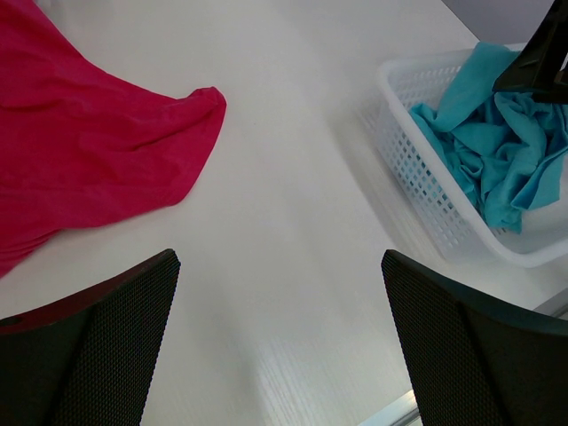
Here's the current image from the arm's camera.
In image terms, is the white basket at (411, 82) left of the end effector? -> No
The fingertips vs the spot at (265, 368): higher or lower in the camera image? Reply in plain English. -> The fingertips are higher in the camera image.
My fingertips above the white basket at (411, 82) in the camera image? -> No.
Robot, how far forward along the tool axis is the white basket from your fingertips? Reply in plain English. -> Around 31.5 cm forward.
